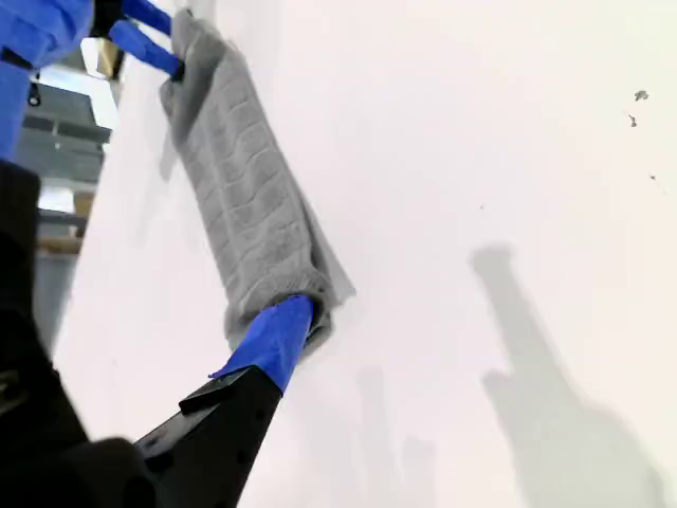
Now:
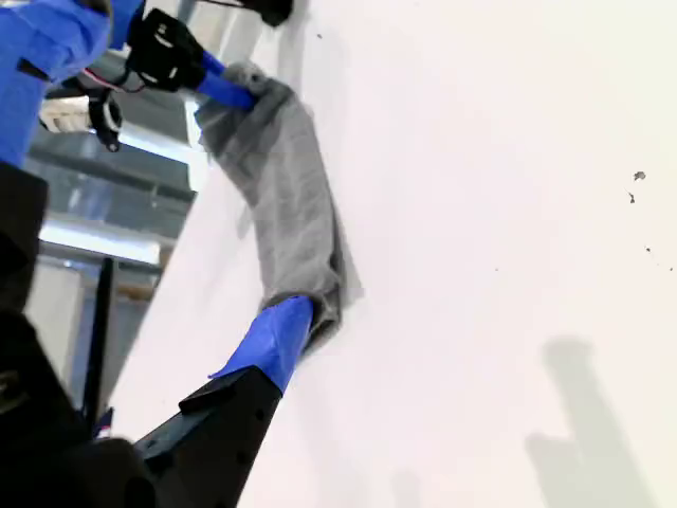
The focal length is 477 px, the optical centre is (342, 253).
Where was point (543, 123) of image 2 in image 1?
[531, 42]
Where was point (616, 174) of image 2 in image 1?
[615, 96]
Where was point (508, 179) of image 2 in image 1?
[495, 107]
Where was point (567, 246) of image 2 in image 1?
[563, 177]
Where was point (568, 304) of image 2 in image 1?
[565, 238]
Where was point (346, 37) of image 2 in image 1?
out of view
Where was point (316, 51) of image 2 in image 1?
out of view
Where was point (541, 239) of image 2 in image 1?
[533, 171]
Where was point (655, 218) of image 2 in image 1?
[658, 143]
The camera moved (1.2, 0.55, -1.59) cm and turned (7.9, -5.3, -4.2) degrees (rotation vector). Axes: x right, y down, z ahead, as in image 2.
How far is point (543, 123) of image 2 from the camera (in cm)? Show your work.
In image 1: (531, 42)
Lens distortion: small
Corrected for the turn = (531, 42) rotated by (-7.9, 5.3, 4.2) degrees = (586, 125)
Shift in x = 586 − 543 = 43 px
Pixels from centre = 586 − 342 = 244 px
Depth = (focal length × move right − pixels from centre × move ahead) / shift = (477 × 1.2 − 244 × (-1.59)) / 43 = (572.4 − (-387.96)) / 43 = 960.36 / 43 = 22.3 cm
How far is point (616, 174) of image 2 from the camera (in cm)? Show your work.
In image 1: (615, 96)
Lens distortion: small
Corrected for the turn = (615, 96) rotated by (-7.9, 5.3, 4.2) degrees = (675, 181)
Shift in x = 675 − 616 = 59 px
Pixels from centre = 675 − 342 = 333 px
Depth = (focal length × move right − pixels from centre × move ahead) / shift = (477 × 1.2 − 333 × (-1.59)) / 59 = (572.4 − (-529.47)) / 59 = 1101.87 / 59 = 18.7 cm
